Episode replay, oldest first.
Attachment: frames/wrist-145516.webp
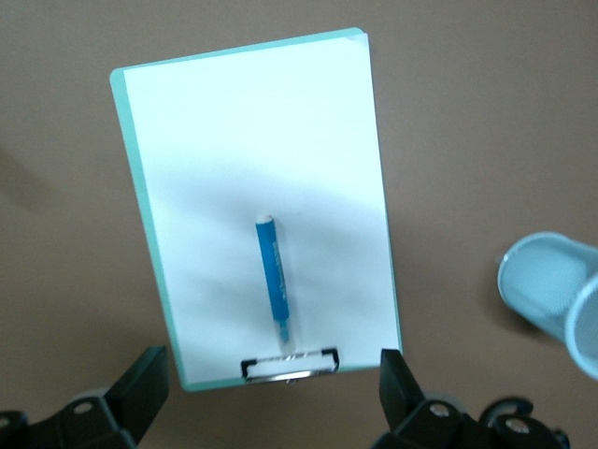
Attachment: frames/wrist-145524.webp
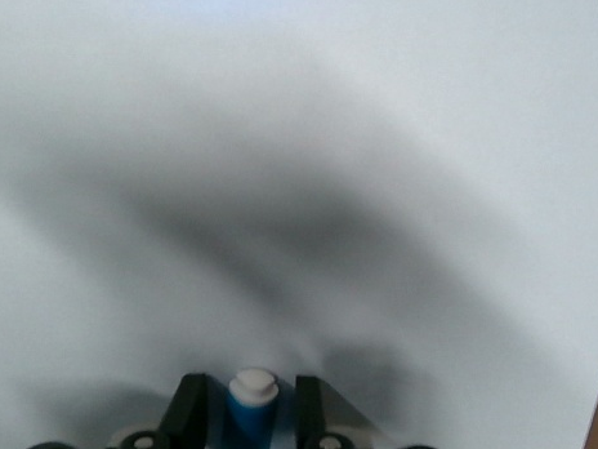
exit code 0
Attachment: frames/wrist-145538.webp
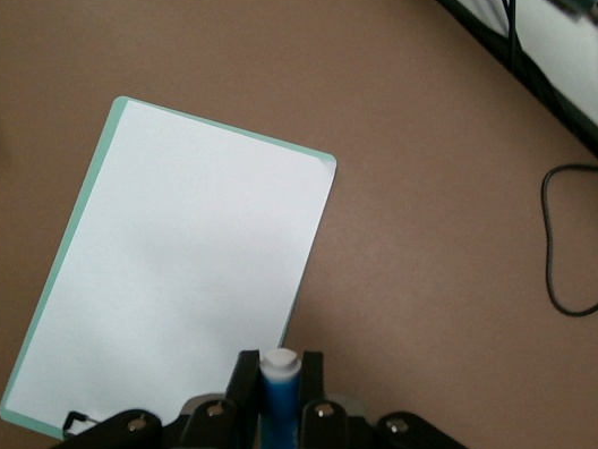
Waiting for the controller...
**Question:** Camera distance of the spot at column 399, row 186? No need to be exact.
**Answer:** Around 15 in

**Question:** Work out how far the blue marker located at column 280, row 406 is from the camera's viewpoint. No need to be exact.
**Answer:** Around 6 in

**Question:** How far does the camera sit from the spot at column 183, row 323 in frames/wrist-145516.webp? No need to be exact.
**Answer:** Around 14 in

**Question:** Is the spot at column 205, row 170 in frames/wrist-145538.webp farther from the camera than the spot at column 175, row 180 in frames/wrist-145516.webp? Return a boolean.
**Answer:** True

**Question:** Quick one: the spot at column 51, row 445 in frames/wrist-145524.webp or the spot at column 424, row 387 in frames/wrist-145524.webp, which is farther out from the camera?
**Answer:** The spot at column 424, row 387 in frames/wrist-145524.webp

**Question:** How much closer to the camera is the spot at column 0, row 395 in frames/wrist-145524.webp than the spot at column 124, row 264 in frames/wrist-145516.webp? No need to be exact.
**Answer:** 7 in

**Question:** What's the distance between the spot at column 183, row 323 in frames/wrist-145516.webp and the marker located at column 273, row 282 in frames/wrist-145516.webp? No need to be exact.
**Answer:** Around 4 in

